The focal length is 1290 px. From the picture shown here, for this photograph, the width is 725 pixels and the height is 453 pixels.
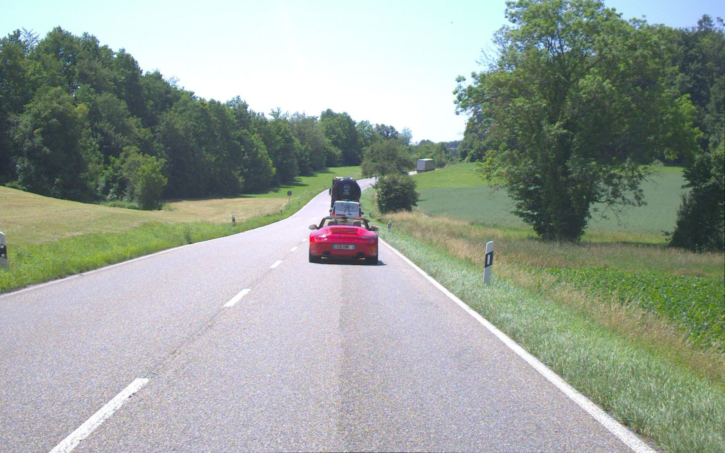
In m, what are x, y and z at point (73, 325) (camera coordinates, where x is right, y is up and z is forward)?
(-3.51, -1.26, 15.83)

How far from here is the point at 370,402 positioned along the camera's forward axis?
33.4 feet

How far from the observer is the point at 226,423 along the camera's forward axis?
905 cm

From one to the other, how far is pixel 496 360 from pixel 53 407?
509 centimetres

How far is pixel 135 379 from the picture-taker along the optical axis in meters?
11.3

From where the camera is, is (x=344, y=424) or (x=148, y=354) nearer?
(x=344, y=424)

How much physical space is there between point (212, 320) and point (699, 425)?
30.4ft

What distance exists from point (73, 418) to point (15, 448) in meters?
1.19

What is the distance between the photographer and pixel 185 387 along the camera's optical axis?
10749mm

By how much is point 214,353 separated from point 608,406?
4.68 metres

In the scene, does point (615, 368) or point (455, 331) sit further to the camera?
point (455, 331)

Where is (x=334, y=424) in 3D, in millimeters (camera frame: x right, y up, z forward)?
(-178, -1412, 9097)

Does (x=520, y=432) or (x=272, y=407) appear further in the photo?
(x=272, y=407)

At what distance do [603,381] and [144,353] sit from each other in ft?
15.9

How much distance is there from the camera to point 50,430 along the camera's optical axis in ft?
28.6

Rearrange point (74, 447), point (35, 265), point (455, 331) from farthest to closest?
point (35, 265) → point (455, 331) → point (74, 447)

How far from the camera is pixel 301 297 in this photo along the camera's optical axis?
21.4 m

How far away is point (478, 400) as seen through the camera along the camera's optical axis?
10277 millimetres

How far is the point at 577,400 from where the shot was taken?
34.0 feet

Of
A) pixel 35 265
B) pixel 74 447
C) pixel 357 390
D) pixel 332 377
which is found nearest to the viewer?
pixel 74 447

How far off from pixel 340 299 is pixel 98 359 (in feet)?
29.3

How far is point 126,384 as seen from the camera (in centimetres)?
1091

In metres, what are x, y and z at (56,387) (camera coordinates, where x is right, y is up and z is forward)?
(-2.50, -1.35, 10.62)
